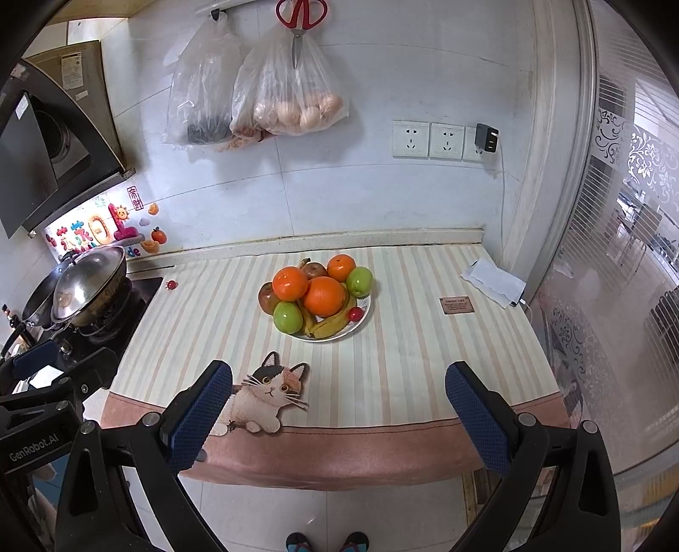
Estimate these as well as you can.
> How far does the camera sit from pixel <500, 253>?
638mm
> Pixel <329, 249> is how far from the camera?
725mm
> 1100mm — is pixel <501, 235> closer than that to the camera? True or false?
true
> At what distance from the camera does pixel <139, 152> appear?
485mm
